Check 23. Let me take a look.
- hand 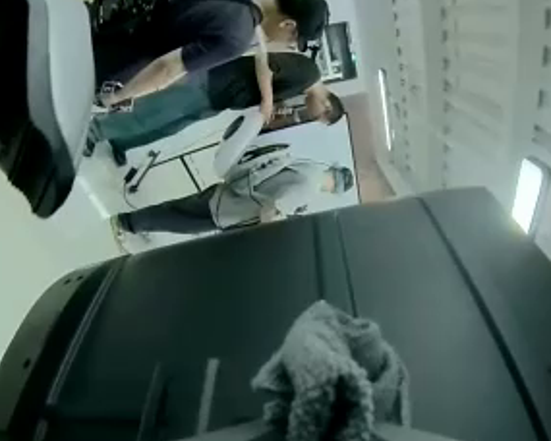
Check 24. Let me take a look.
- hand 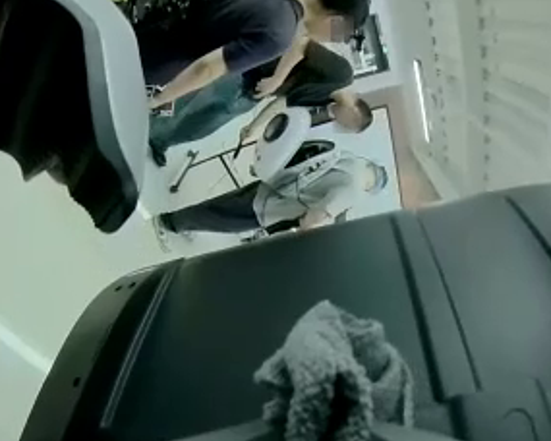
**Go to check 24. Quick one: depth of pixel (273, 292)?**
About 30.7 centimeters.

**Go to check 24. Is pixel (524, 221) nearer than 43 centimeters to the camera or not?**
Yep.

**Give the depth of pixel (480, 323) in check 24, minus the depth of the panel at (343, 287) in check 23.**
-8.8 centimeters.

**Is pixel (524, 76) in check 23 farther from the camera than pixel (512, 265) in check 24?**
Yep.

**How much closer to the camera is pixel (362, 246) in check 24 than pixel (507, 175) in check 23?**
148.1 centimeters.

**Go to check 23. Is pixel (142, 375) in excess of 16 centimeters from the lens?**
Yep.

